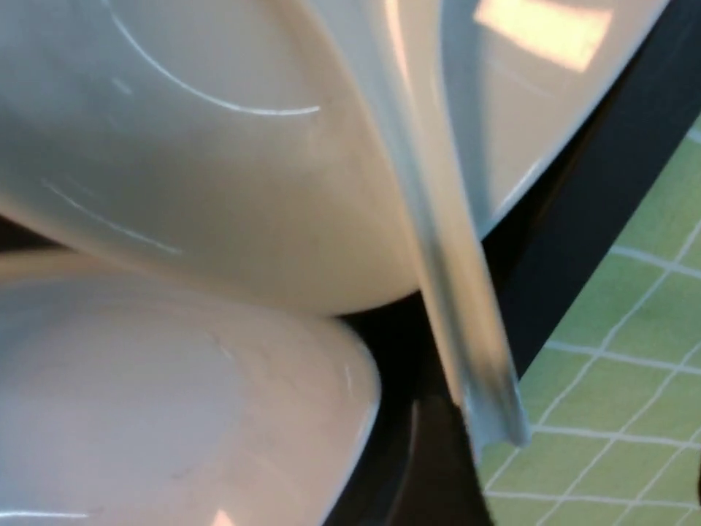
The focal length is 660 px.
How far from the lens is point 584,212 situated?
139 millimetres

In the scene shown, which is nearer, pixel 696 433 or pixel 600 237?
pixel 600 237

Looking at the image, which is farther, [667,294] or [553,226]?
[667,294]

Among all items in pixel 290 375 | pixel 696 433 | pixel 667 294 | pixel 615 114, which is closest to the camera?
pixel 615 114

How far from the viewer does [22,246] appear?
0.422ft

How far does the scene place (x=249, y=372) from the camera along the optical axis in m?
0.168

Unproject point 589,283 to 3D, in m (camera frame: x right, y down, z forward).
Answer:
(0.071, 0.006, 0.199)

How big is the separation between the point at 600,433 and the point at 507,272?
13.4 centimetres

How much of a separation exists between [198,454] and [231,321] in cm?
4.8

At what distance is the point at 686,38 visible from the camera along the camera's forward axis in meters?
0.124

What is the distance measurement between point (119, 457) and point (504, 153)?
0.406ft

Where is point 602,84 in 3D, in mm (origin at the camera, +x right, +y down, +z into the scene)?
(47, -33, 125)

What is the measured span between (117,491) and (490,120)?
136mm

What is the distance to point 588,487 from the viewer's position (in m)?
0.264

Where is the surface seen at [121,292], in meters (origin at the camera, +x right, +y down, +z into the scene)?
(-0.050, 0.006, 0.144)

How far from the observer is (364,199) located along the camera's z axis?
134 mm

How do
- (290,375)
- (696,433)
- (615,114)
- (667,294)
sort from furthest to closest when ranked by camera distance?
1. (696,433)
2. (667,294)
3. (290,375)
4. (615,114)

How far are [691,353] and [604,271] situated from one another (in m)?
0.069

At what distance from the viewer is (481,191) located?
0.439ft

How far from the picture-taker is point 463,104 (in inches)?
5.03

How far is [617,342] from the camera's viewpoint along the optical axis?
220 mm

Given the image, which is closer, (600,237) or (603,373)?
(600,237)

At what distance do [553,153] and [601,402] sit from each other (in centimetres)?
13.6
